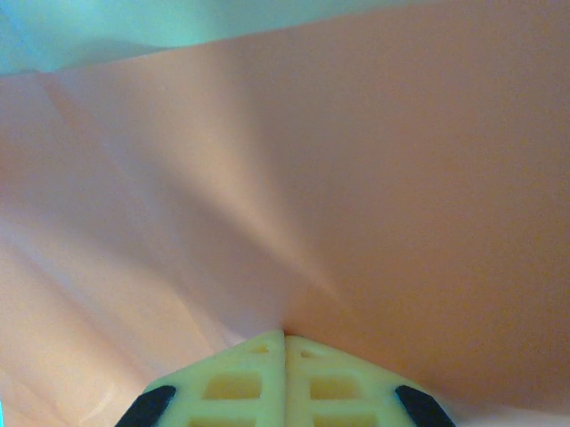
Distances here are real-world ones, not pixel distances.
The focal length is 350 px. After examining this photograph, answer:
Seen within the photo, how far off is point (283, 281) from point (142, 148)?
0.051 m

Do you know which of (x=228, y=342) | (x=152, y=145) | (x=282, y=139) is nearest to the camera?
(x=282, y=139)

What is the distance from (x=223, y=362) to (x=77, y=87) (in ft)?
0.279

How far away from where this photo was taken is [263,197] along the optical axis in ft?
0.240

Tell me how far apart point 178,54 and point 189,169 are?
0.026 m

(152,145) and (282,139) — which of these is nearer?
(282,139)

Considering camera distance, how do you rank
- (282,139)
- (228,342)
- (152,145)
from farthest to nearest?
(228,342), (152,145), (282,139)

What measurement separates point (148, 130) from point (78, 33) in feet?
0.094

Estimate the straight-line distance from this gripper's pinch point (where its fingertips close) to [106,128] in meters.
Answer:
0.080

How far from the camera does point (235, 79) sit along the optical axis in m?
0.061

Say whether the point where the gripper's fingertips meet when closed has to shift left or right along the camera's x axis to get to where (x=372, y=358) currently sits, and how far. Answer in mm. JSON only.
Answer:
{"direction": "right", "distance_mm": 19}

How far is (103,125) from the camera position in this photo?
99mm

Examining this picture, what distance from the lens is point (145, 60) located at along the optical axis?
74 mm

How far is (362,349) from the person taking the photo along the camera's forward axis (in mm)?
78

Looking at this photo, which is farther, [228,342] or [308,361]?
[228,342]

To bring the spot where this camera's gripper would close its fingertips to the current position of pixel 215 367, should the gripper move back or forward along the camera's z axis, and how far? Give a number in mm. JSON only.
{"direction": "back", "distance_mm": 22}

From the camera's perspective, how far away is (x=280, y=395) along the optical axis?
62 millimetres

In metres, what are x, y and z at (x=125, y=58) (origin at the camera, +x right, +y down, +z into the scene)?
(-0.036, -0.036, 0.078)

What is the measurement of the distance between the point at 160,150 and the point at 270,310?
0.050m

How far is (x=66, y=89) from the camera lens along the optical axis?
4.02 inches

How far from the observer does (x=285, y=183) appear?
68mm

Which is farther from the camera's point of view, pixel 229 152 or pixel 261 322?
pixel 261 322

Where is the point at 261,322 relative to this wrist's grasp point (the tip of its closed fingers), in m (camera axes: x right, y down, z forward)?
(-0.007, -0.006, 0.005)

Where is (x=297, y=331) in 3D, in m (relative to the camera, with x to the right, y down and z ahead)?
(0.003, 0.030, 0.090)

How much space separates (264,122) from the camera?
0.206 feet

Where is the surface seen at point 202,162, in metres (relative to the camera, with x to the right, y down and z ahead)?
(-0.019, -0.012, 0.079)
